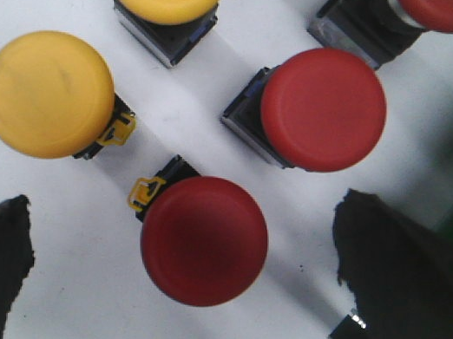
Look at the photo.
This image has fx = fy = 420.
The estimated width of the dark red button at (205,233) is 0.04 metres.
